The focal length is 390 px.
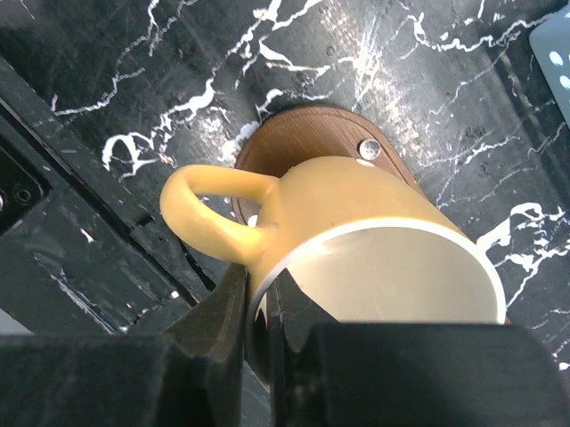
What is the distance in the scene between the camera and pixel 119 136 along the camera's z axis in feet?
0.790

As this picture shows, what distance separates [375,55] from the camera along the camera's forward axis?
0.228m

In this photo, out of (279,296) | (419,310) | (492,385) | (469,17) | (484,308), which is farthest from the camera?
(469,17)

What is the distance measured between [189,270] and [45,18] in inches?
7.11

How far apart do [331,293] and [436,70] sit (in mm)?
149

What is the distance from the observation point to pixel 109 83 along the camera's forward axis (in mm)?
228

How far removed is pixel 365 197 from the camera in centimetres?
12.2

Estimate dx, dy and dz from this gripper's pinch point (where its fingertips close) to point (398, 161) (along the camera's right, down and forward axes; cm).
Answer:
(8.1, -4.9, 7.5)

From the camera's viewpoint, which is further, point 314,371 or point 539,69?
point 539,69

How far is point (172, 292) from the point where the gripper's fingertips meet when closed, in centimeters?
16.4

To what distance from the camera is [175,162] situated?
0.814ft

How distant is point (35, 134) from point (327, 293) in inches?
8.80

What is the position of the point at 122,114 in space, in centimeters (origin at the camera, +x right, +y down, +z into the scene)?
(-10.2, -6.2, 23.6)

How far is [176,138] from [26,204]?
0.117 meters

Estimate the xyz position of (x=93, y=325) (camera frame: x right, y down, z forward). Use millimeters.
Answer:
(-151, 88, 294)

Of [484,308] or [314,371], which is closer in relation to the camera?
[314,371]

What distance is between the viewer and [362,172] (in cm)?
14.7

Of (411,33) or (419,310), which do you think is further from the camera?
(411,33)

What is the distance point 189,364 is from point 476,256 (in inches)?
3.83

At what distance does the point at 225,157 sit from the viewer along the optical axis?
0.813 ft

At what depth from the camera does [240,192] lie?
0.501 feet

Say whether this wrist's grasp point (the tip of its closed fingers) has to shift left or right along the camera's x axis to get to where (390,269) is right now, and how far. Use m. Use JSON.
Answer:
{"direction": "right", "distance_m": 0.061}

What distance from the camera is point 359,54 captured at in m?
0.227

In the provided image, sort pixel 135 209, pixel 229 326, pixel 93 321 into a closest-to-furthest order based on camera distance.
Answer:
pixel 229 326
pixel 135 209
pixel 93 321

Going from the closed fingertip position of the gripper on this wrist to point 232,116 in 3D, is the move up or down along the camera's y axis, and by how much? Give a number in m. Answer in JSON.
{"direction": "up", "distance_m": 0.079}

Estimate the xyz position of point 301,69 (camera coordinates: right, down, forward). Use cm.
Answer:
(0.9, -8.5, 22.9)
